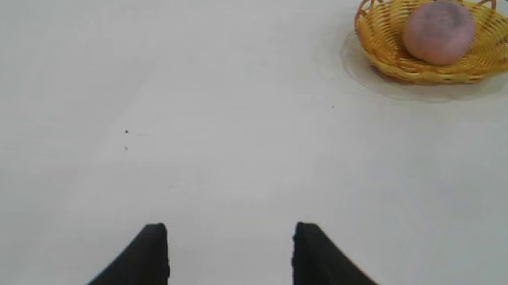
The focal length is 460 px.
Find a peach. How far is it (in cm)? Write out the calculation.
Position in the image: (437, 32)
Opposite edges: (407, 18), (471, 43)
Span in pixels = √((471 − 407)² + (43 − 18)²) = 69 px
Real span ≈ 6.3 cm
Depth = focal length × real span ÷ span in pixels = 460 × 6.3 ÷ 69 = 42.0 cm
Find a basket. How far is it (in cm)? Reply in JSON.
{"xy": [384, 41], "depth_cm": 46.3}
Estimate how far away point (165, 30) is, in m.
0.488
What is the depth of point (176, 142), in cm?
40.3
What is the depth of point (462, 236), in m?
0.353
